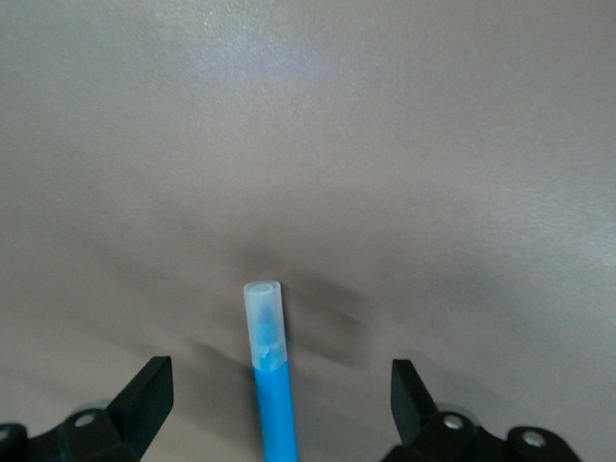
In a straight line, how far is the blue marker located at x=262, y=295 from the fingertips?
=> about 3.5 centimetres
